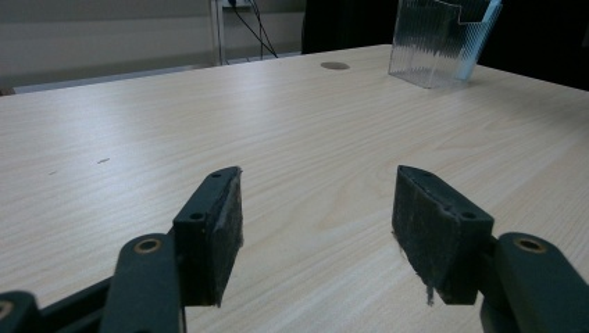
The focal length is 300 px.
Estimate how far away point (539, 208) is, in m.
0.21
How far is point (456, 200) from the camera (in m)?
0.08
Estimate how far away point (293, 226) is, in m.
0.19
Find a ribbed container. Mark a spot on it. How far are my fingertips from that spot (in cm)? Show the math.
Where the fingertips would meet: pixel (320, 186), depth ~ 11.4 cm
Ribbed container: pixel (442, 28), depth ~ 37.1 cm
Ahead = object depth - fingertip depth = 37.1 - 11.4 = 25.7 cm
Right of the fingertips ~ 17.3 cm
Down from the fingertips ~ -17.9 cm
Straight-line distance = sqrt(ahead**2 + right**2 + down**2) = sqrt(25.7**2 + 17.3**2 + (-17.9)**2) = 35.8 cm
